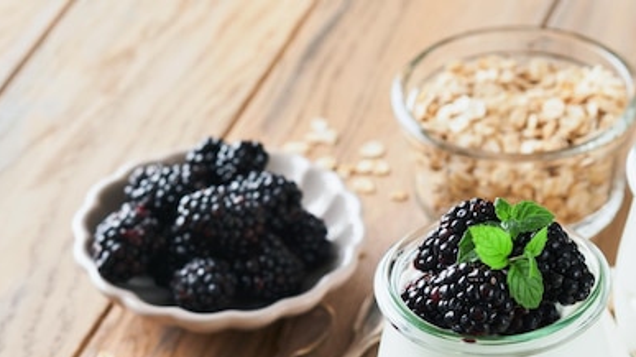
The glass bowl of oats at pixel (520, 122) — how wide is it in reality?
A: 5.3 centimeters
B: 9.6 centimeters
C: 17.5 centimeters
B
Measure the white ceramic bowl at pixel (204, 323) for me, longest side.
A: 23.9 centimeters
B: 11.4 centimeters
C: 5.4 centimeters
B
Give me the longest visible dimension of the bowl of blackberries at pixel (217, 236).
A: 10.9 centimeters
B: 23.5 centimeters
A
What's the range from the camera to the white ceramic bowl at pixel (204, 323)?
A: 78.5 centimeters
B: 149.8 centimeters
A
